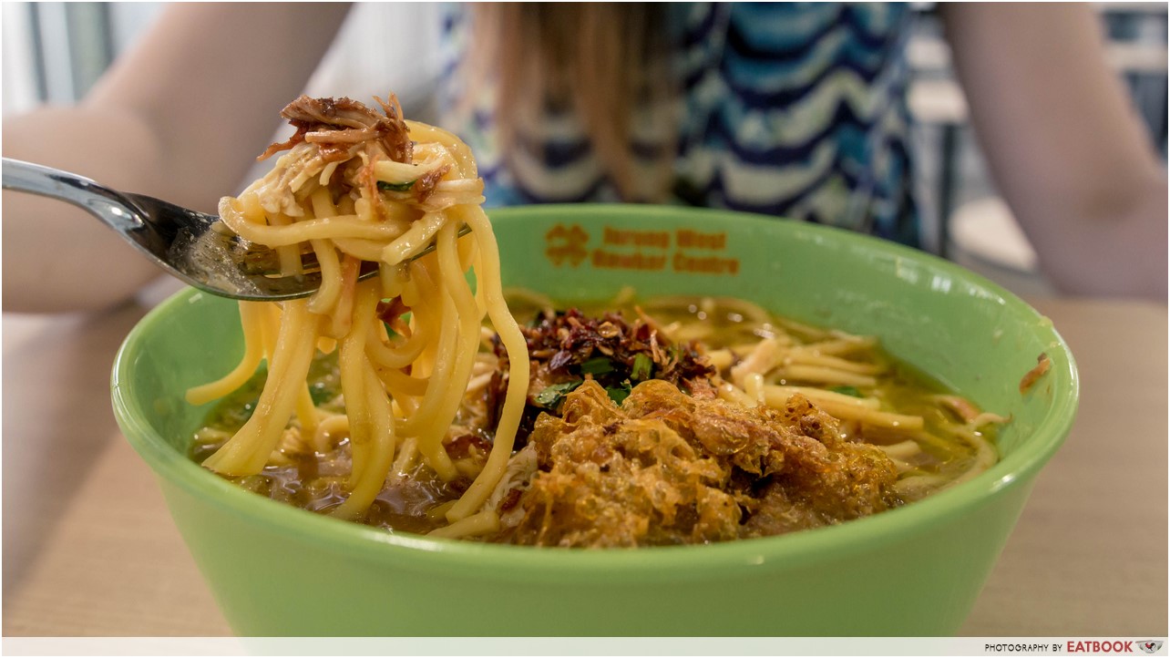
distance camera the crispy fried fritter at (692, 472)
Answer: 27.2 cm from the camera.
